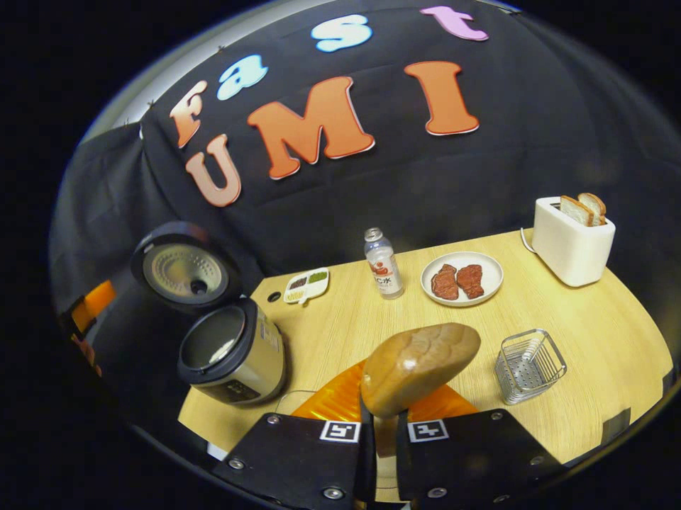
- Which one is more in the foreground, the bottle at pixel (383, 263) or the wooden spoon at pixel (418, 366)?
= wooden spoon
- How far is the surface at (303, 214) from where the picture was taken, in centimeters? Digits only.
= 77.2
- From this vantage point, how far off is the surface at (358, 201), in centimeters? Digits only.
= 70.4
- How far is the surface at (225, 391) from where the picture was taken, in centimeters? Digits only.
= 29.3
- Estimate the true distance between the wooden spoon at pixel (418, 366) and the bottle at pixel (383, 263). In centimeters, please. Digits only.
= 42.5
- The surface at (460, 414) — depth, in centimeters? Digits only.
= 6.5
- Camera-to-surface at (446, 421) range, in centimeters? Digits only.
= 5.8
- Is the surface at (503, 150) more distant from the camera than 80 centimeters? Reply YES or NO.
= NO
